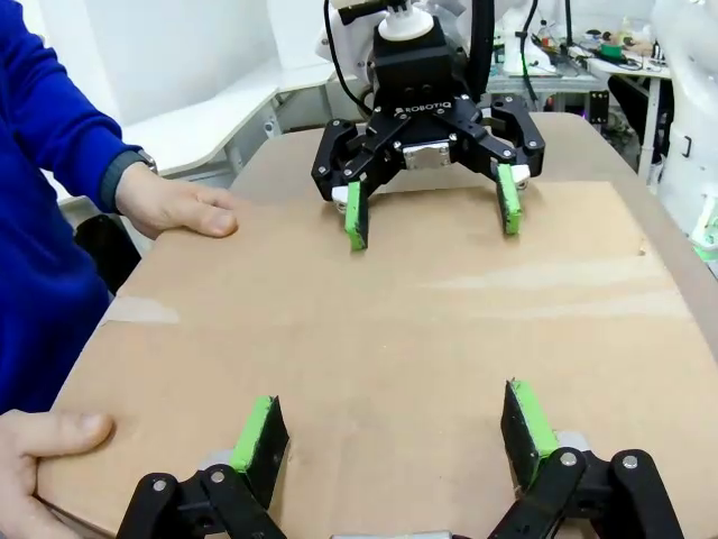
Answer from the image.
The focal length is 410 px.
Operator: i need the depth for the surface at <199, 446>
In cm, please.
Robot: 15.5 cm
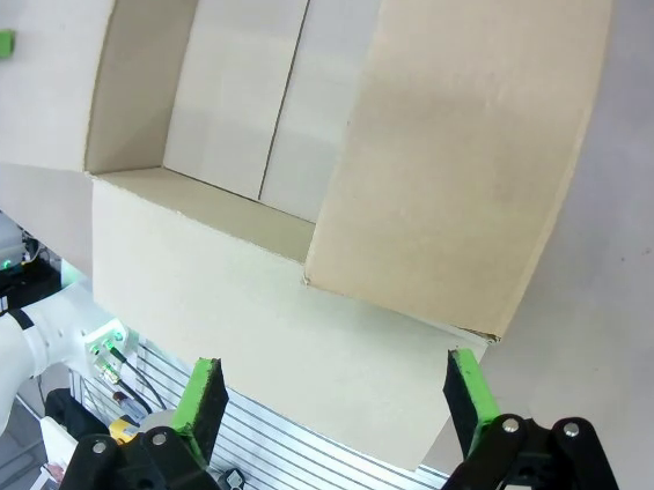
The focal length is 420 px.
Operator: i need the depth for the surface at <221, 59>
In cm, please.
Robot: 36.1 cm
